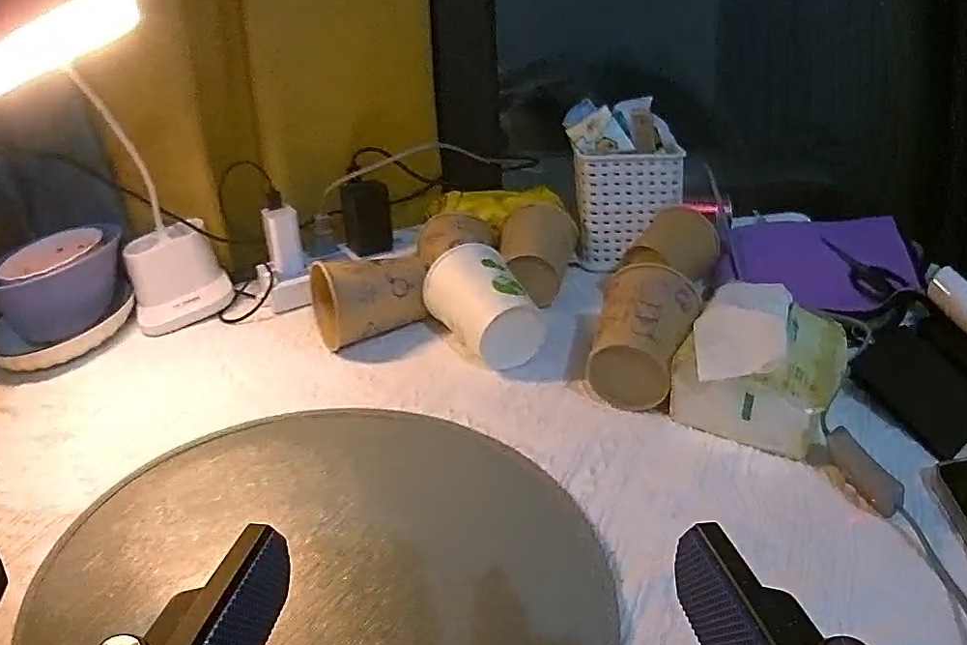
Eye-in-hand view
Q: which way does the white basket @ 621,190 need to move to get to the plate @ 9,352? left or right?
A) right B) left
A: B)
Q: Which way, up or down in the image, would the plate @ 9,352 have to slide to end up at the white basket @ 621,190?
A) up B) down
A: A)
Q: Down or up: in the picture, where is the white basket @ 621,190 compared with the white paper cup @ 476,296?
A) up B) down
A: A)
